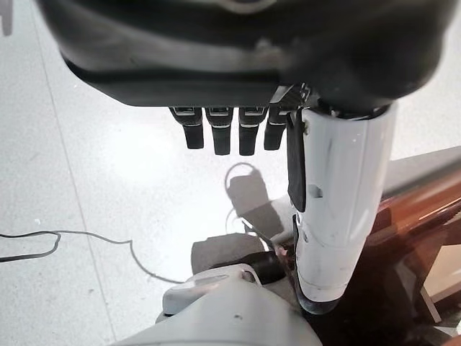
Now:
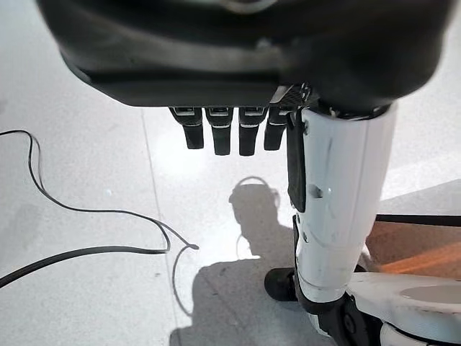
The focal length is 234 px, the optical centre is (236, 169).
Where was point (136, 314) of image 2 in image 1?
[75, 327]
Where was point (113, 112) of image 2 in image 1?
[33, 141]
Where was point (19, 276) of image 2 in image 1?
out of view
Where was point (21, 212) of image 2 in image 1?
out of view
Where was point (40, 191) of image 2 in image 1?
out of view
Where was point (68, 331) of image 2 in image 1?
out of view
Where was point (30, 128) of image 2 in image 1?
out of view
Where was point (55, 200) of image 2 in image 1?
out of view
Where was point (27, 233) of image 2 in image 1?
out of view
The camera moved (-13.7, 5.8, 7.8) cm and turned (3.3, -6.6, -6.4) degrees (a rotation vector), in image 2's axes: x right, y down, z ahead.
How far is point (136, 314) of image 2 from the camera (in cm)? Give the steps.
Match in image 1: (75, 327)
Lens distortion: small
With the camera's turn undone = (75, 327) rotated by (-3.3, 6.6, 6.4) degrees = (91, 318)
Shift in x = 91 - 136 = -45 px
Pixels from centre = 91 - 236 = -145 px
Depth = (focal length * move right - pixels from centre * move ahead) / shift = (234 * (-13.7) - (-145) * 7.8) / (-45) = (-3205.8 - (-1131)) / (-45) = -2074.8 / (-45) = 46.1 cm
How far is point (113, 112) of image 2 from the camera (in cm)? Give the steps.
Match in image 1: (33, 141)
Lens distortion: small
With the camera's turn undone = (33, 141) rotated by (-3.3, 6.6, 6.4) degrees = (80, 137)
Shift in x = 80 - 113 = -33 px
Pixels from centre = 80 - 236 = -156 px
Depth = (focal length * move right - pixels from centre * move ahead) / shift = (234 * (-13.7) - (-156) * 7.8) / (-33) = (-3205.8 - (-1216.8)) / (-33) = -1989 / (-33) = 60.3 cm
